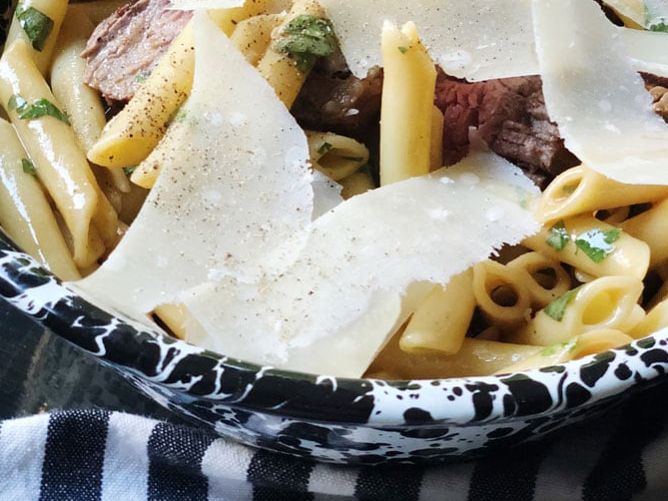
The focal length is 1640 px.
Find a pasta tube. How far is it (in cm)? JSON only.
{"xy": [56, 156], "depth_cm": 37.8}
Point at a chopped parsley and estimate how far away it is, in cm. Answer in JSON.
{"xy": [307, 41], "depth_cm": 38.2}
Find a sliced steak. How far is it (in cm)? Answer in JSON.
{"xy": [503, 123], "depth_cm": 38.5}
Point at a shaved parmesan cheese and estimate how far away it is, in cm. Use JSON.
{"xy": [368, 267], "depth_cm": 33.7}
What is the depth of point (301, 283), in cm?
33.6
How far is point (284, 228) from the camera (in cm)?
34.6
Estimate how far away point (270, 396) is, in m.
0.307
